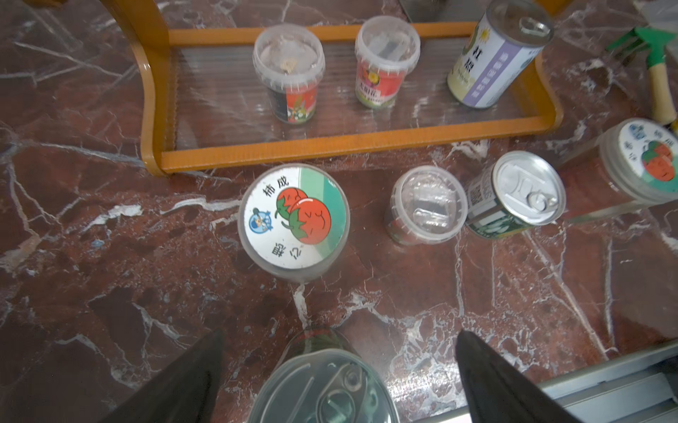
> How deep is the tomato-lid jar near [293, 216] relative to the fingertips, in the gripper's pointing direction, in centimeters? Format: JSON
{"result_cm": 9.4}
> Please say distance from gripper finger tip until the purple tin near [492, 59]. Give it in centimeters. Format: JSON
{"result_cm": 31.6}
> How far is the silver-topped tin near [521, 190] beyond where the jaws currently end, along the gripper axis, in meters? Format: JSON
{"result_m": 0.158}
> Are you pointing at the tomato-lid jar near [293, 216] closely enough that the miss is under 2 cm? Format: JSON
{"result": false}
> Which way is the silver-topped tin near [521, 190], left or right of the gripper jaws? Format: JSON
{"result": "right"}
